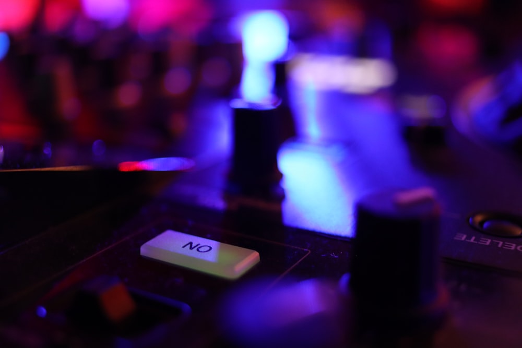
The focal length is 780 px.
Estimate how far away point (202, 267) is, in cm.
9.7
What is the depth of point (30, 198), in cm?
11.3
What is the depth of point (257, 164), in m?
0.126
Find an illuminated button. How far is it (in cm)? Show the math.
Position in the image: (201, 254)
Edge pixels: (141, 246), (258, 261)
Apparent span = √((258 − 141)² + (261 − 246)²) = 118 px
Real span ≈ 1.5 cm
Distance = focal length × real span / apparent span = 780 × 1.5 / 118 = 9.9 cm
